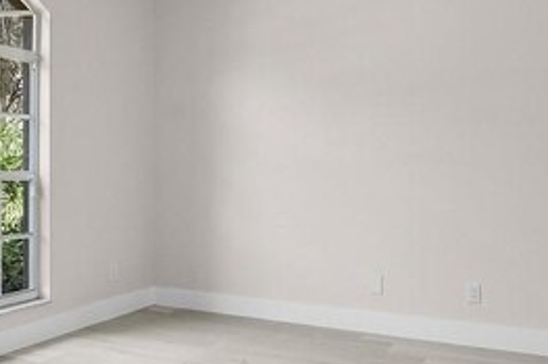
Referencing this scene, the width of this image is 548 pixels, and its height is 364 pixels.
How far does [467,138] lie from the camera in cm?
355

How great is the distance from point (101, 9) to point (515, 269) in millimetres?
3182

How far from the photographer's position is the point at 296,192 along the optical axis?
4.05 m

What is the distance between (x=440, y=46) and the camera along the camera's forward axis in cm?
362

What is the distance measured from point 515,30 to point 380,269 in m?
1.67

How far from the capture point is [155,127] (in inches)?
179

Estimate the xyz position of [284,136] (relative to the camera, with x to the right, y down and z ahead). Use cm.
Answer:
(7, -33, 408)

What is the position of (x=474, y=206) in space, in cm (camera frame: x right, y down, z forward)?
(120, 15, 355)

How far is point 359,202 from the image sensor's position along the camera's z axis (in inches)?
152

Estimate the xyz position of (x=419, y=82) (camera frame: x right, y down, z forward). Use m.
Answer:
(0.92, -0.64, 3.68)

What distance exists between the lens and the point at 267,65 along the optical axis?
4131mm

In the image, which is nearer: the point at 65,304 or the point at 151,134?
the point at 65,304

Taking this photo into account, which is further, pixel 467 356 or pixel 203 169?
pixel 203 169

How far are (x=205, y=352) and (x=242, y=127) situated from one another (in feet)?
5.37

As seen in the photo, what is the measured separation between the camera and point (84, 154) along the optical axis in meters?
3.87

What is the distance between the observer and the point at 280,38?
4084mm

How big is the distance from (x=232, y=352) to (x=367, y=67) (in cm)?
200

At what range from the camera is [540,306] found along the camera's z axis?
3407 mm

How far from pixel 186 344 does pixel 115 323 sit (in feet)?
2.38

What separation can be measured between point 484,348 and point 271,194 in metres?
1.68
